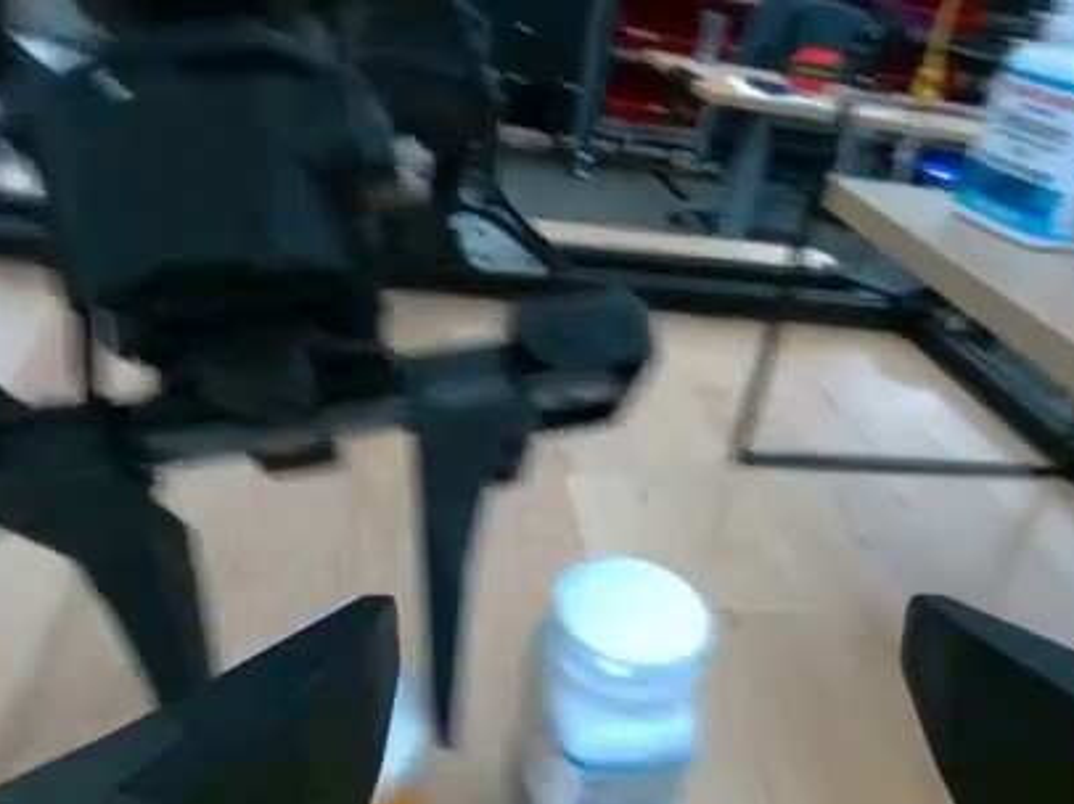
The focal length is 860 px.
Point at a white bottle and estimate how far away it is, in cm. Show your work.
Location: (625, 633)
Opposite edges: (531, 714), (698, 742)
Span in the image = sqrt((698 - 531)^2 + (742 - 714)^2) = 169 px
Actual span: about 4.2 cm
Depth = focal length * actual span / span in the image = 860 * 4.2 / 169 = 21.4 cm
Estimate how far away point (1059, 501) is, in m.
0.460
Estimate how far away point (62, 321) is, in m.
0.449
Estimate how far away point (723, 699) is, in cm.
30.0
